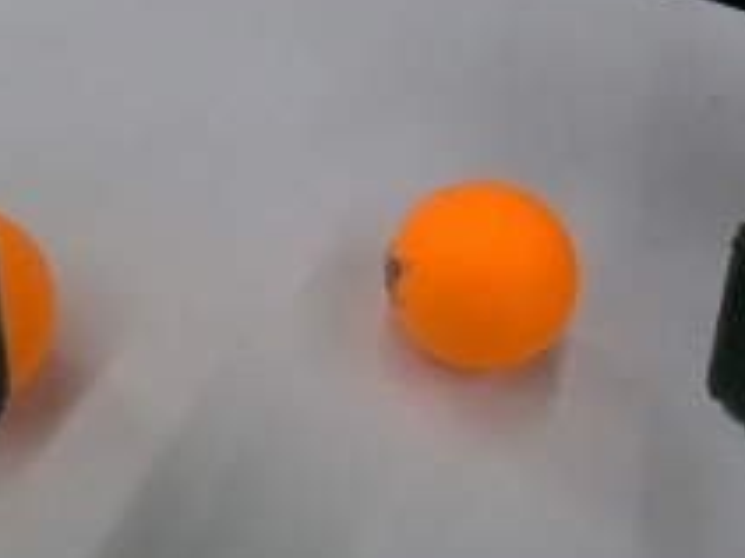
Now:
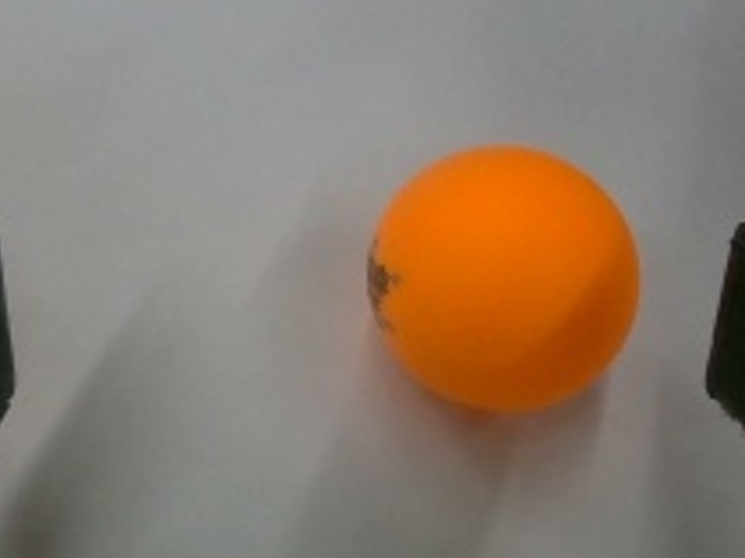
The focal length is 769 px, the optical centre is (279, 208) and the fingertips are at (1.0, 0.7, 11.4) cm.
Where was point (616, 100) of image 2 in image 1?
[573, 170]
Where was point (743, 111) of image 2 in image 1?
[671, 179]
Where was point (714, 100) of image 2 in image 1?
[649, 171]
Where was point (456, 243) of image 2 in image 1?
[450, 239]
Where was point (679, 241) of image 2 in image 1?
[617, 265]
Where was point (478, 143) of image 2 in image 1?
[468, 178]
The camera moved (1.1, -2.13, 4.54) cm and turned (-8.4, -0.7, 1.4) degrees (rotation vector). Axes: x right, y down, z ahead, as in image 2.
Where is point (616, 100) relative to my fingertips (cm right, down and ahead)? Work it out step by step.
Same point in image 1: (573, 170)
Lens distortion: small
Corrected for the turn = (573, 170) rotated by (8.4, 0.7, -1.4) degrees = (587, 47)
Disparity in y = 47 - 100 = -53 px
Pixels from centre = 47 - 208 = -161 px
Depth = (focal length * move down - pixels from centre * move ahead) / disparity = (769 * (-2.13) - (-161) * 4.54) / (-53) = (-1637.97 - (-730.94)) / (-53) = -907.03 / (-53) = 17.1 cm
Right of the camera = (x - centre x) * depth / focal length = (616 - 279) * 17.1 / 769 = 7.5 cm
Down from the camera = (y - centre y) * depth / focal length = (100 - 208) * 17.1 / 769 = -2.4 cm
From the fingertips = (right, down, depth) - fingertips = (7.5, -2.4, 17.1) - (1.0, 0.7, 11.4) = (6.5, -3.1, 5.7) cm
Between the fingers? no
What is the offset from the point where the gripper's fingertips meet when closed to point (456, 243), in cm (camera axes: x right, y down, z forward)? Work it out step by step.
Same point in image 1: (450, 239)
Lens distortion: small
Corrected for the turn = (450, 239) rotated by (8.4, 0.7, -1.4) degrees = (460, 122)
Disparity in y = 122 - 243 = -121 px
Pixels from centre = 122 - 208 = -86 px
Depth = (focal length * move down - pixels from centre * move ahead) / disparity = (769 * (-2.13) - (-86) * 4.54) / (-121) = (-1637.97 - (-390.44)) / (-121) = -1247.53 / (-121) = 10.3 cm
Right of the camera = (x - centre x) * depth / focal length = (456 - 279) * 10.3 / 769 = 2.4 cm
Down from the camera = (y - centre y) * depth / focal length = (243 - 208) * 10.3 / 769 = 0.5 cm
From the fingertips = (right, down, depth) - fingertips = (2.4, 0.5, 10.3) - (1.0, 0.7, 11.4) = (1.4, -0.2, -1.1) cm
Between the fingers? yes
